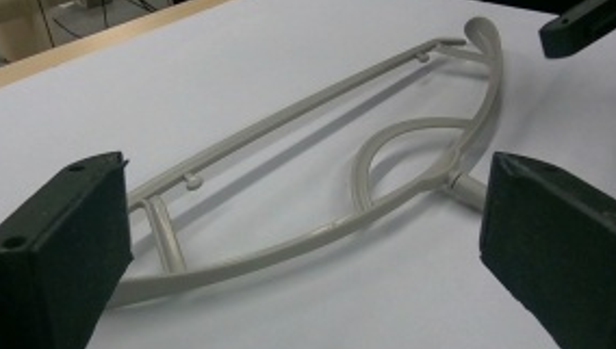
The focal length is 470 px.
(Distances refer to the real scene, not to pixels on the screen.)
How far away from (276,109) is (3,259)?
30.8 cm

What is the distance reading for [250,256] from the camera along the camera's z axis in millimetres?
232

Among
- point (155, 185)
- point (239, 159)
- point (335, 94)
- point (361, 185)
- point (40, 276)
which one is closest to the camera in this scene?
point (40, 276)

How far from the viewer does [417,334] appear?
0.217 metres

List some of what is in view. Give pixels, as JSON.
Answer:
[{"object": "hanger", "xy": [296, 113]}]

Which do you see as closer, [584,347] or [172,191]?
[584,347]

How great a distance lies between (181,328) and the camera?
214mm

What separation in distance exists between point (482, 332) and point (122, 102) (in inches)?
11.88

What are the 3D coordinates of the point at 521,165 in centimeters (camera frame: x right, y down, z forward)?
(4.0, -0.2, 9.3)

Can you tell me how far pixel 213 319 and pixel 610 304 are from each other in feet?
0.580

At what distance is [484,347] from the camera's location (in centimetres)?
21.3

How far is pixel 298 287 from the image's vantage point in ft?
0.770

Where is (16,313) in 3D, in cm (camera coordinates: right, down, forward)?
(-4.1, 2.0, 6.4)

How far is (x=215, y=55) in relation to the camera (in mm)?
439

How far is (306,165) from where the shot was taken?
0.309 meters

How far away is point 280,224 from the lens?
26.8cm

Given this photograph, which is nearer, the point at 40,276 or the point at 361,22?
the point at 40,276

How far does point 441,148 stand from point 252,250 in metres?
0.152
